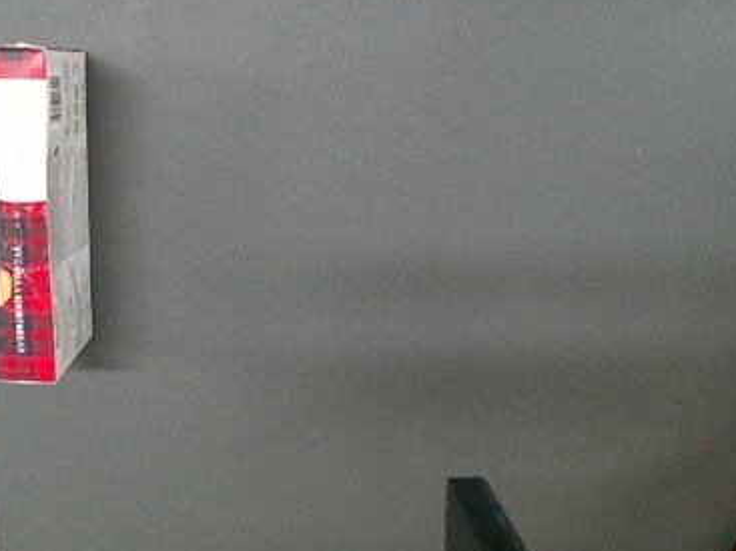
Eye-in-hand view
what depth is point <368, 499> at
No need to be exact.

24 inches.

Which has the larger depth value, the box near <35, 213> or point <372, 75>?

Point <372, 75> is farther.

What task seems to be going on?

Possibly picking up a packaged item

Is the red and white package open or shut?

It looks shut

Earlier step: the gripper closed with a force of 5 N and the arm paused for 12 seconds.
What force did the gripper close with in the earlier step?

The gripper closed with a force of 5 N.

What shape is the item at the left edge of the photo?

A rectangular box

